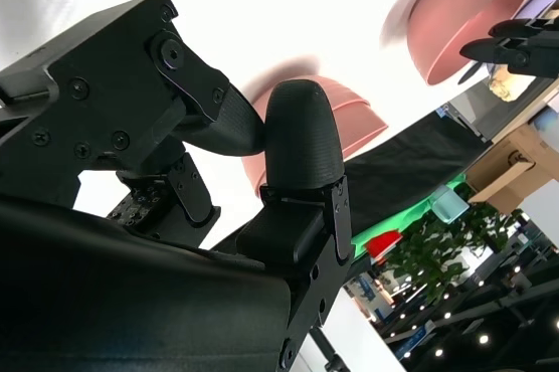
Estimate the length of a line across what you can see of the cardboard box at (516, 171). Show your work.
Real size ≈ 42.6 cm
Edge pixels: (476, 203), (548, 146)
Size in pixels = √((548 - 476)² + (203 - 146)²) = 92 px
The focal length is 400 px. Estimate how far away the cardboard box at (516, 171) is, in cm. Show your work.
Distance from the camera = focal length × real size / size in pixels = 400 × 42.6 / 92 = 185.2 cm
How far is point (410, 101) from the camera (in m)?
0.636
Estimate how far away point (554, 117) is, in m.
1.922
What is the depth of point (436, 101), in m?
0.739
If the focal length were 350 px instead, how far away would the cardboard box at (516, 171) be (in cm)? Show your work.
Distance from the camera = focal length × real size / size in pixels = 350 × 42.6 / 92 = 162.1 cm
